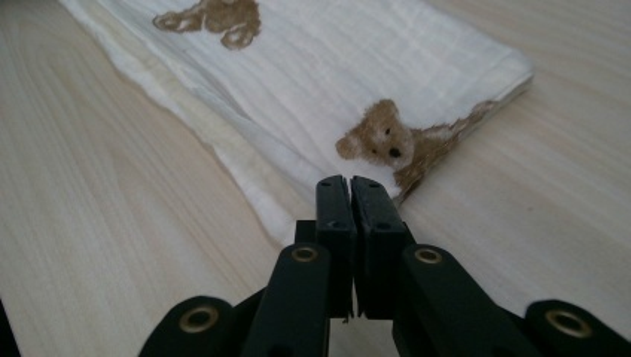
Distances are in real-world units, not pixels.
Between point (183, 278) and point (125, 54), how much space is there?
149mm

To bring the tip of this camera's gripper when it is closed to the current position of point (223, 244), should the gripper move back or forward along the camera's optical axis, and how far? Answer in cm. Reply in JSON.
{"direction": "forward", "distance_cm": 2.1}

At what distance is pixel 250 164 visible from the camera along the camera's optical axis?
150mm

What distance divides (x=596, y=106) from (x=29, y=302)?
25.9 cm

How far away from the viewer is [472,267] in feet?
0.390

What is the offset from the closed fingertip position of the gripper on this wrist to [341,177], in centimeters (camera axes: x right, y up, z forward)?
(-0.1, 0.7, -1.1)

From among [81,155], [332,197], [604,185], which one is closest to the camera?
[332,197]

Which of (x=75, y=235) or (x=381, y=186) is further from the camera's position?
(x=75, y=235)

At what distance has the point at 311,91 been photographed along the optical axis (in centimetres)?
16.7

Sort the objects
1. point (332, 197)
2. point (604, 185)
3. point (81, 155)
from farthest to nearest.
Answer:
point (81, 155) → point (604, 185) → point (332, 197)

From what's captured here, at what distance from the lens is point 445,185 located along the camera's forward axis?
5.31 inches

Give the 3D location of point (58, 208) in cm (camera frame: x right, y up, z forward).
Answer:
(-12.1, -1.5, 15.2)

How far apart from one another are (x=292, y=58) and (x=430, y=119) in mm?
83

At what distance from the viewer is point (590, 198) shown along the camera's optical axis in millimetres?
126

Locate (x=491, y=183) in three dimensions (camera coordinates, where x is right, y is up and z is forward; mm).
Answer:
(73, -2, 133)

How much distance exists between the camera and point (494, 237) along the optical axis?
0.403ft

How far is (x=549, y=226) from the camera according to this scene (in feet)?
0.401

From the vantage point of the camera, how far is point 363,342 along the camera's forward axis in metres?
0.111

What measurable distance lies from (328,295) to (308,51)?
0.154 m

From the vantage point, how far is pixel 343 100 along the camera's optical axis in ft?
0.531

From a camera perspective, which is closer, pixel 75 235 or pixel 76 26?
pixel 75 235

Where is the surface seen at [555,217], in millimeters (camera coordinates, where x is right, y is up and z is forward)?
(93, -15, 124)

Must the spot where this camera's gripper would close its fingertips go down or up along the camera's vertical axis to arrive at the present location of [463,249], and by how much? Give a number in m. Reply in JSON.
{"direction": "down", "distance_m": 0.020}

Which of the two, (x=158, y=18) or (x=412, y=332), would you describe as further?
(x=158, y=18)

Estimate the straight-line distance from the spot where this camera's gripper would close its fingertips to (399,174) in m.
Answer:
0.037

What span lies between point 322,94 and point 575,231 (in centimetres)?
12.2
